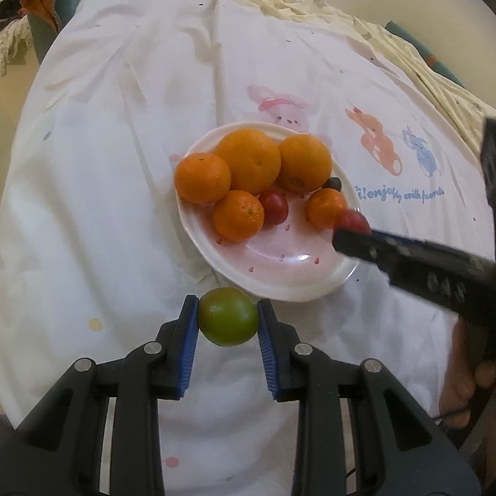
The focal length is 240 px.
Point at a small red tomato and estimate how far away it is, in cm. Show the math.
Position in the image: (275, 203)
Opposite edges: (270, 190), (278, 224)
Apparent size = sqrt((278 - 270)^2 + (224 - 190)^2) = 35 px
Real size: about 3.3 cm
Depth = focal length * real size / apparent size = 240 * 3.3 / 35 = 22.6 cm
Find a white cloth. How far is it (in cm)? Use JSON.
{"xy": [135, 79], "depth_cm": 23.1}
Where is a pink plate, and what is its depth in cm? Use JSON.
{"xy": [292, 262], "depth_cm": 21.9}
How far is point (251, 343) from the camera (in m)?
0.182
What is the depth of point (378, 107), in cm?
34.7
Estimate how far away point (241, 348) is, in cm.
17.8
